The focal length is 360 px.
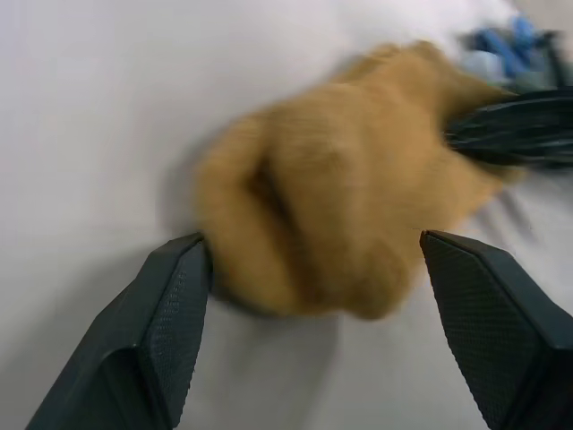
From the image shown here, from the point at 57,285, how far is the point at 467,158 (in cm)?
17.5

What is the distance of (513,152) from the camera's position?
0.559ft

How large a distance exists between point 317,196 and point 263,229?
0.056 ft

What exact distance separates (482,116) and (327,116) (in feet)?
0.39

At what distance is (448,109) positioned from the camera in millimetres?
175

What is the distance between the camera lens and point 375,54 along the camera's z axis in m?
0.17

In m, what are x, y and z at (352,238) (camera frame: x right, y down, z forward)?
(0.017, 0.006, 0.094)

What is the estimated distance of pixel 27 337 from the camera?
0.07 meters

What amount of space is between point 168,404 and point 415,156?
12.6 centimetres

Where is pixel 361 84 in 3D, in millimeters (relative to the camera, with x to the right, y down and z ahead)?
(31, -56, 149)

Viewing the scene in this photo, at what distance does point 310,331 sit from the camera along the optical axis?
0.10 meters

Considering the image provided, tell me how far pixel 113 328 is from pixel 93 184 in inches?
2.03

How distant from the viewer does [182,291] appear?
0.07m

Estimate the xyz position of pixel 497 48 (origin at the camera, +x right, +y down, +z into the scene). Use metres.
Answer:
(0.149, -0.119, 0.246)

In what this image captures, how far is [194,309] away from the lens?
0.269ft

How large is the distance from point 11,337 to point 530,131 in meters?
0.21

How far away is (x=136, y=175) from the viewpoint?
10.1 centimetres

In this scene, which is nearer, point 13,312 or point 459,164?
point 13,312

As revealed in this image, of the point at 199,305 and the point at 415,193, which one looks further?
the point at 415,193

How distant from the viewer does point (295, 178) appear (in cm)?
9.3

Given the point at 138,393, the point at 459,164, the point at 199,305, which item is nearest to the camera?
the point at 138,393

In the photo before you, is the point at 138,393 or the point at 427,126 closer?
the point at 138,393

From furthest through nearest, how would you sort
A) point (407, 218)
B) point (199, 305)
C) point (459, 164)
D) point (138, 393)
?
point (459, 164), point (407, 218), point (199, 305), point (138, 393)
